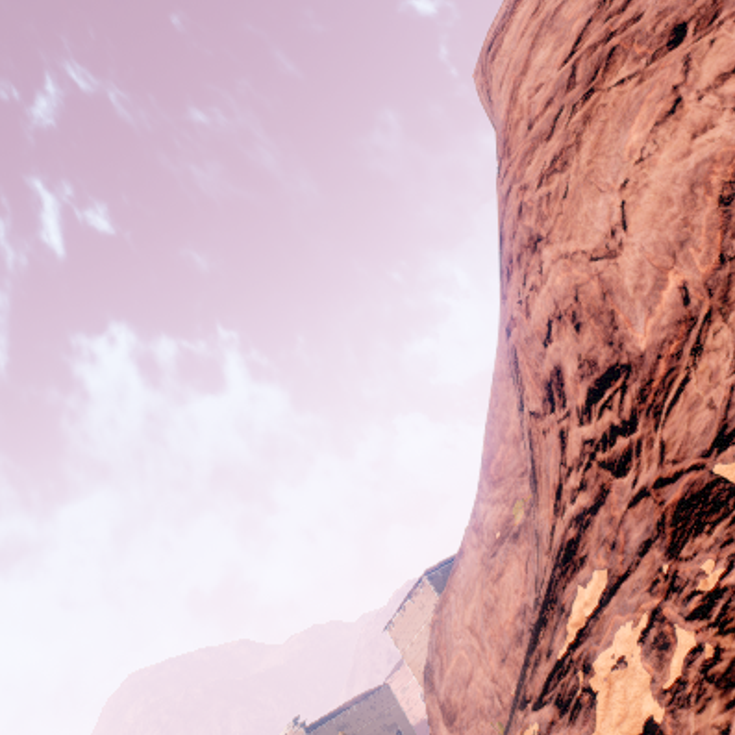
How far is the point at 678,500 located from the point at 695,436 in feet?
1.22

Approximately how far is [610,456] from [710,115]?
2362 millimetres

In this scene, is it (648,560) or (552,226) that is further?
(552,226)

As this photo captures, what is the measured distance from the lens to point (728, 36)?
3665mm

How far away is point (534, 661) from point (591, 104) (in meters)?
4.64

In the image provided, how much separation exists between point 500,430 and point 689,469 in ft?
59.8

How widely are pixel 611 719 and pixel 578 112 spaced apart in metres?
4.83

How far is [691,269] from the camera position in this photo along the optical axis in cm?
381

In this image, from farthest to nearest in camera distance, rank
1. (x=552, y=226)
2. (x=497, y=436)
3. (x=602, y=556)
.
(x=497, y=436) > (x=552, y=226) > (x=602, y=556)

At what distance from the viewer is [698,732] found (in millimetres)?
2236

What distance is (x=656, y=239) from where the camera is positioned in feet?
13.5

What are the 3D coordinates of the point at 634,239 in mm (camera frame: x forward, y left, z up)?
(4334, -1939, 964)

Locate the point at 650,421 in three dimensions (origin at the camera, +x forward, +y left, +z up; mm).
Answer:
(3900, -1767, -292)

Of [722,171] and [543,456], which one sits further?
[543,456]

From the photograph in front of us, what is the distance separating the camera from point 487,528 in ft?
67.8

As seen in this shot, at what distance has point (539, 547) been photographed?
6418 millimetres

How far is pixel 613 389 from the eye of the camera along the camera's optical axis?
4472 millimetres

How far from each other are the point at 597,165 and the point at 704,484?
115 inches

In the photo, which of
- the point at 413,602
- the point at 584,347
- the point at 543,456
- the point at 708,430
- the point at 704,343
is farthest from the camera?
the point at 413,602

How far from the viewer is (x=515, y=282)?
639 centimetres

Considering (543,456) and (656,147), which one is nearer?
(656,147)

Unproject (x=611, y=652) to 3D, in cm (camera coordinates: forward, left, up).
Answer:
(322, -119, -135)

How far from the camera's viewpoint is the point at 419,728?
83339mm
